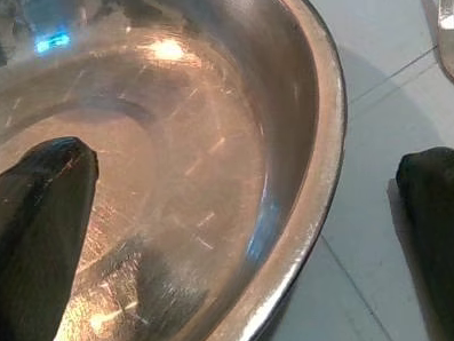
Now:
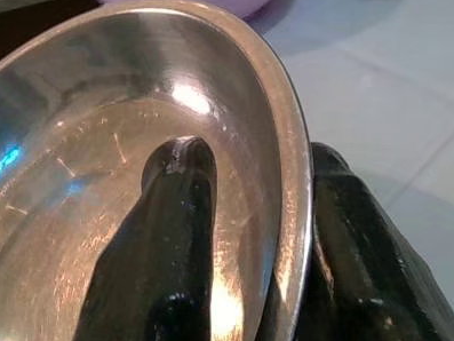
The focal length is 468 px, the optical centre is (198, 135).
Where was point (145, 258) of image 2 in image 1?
on the gripper
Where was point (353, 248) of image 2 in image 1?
on the gripper
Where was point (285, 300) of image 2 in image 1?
moved
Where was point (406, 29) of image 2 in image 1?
hidden
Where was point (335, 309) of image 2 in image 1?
on the gripper
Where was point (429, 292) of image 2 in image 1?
on the gripper
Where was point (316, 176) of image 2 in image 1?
on the gripper
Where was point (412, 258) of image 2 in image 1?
on the gripper
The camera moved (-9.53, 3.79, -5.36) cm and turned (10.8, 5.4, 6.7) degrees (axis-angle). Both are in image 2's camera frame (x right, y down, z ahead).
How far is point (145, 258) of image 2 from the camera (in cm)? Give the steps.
In image 1: it moves with the camera, so can't triangulate
Depth by eye ≈ 6.3 cm
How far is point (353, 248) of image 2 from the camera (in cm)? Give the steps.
In image 1: it moves with the camera, so can't triangulate
Depth by eye ≈ 6.4 cm
